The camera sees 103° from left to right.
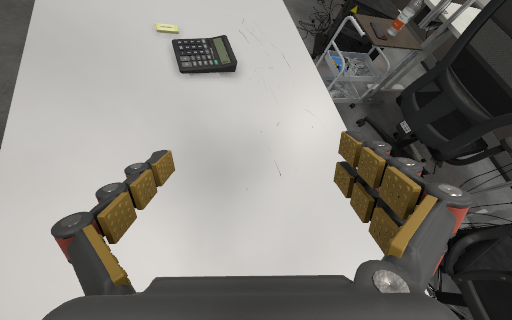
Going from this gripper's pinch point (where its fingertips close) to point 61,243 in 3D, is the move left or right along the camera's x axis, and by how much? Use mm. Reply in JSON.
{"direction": "left", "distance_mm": 81}

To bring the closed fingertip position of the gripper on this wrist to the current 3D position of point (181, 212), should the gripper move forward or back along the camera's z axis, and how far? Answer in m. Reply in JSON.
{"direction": "forward", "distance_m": 0.218}

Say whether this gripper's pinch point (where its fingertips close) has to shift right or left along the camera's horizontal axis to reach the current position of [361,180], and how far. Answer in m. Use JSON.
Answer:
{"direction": "right", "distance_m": 0.073}

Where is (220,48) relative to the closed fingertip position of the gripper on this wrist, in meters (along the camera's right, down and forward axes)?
(-0.098, -0.310, 0.409)

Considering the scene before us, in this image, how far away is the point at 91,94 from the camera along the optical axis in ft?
1.449

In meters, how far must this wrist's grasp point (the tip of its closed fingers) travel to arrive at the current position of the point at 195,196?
0.275

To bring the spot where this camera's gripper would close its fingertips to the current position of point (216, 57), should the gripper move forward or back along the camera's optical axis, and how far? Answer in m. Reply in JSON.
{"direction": "forward", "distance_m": 0.396}

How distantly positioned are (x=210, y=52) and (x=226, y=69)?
0.066 metres

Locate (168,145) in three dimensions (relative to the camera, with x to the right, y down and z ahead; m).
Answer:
(-0.185, -0.031, 0.438)

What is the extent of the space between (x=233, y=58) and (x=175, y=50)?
15.2 centimetres

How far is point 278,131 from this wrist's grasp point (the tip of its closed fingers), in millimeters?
377

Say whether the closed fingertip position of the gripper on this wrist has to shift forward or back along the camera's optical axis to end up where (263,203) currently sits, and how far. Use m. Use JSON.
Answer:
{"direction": "forward", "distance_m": 0.269}

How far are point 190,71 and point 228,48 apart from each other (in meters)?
0.133

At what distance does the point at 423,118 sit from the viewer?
3.545 ft

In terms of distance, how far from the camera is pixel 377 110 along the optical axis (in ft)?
6.290

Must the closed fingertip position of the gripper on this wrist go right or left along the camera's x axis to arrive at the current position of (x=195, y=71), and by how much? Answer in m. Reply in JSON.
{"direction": "left", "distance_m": 0.156}

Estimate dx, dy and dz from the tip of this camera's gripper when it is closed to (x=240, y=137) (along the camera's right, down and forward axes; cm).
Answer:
(-3.6, -5.2, 32.6)

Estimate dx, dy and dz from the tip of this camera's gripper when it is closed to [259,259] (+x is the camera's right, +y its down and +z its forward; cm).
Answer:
(0.7, 18.8, 21.9)

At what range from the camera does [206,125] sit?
0.484m

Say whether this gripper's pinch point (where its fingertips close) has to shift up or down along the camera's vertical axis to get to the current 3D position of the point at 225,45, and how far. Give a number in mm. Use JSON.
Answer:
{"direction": "up", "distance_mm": 319}
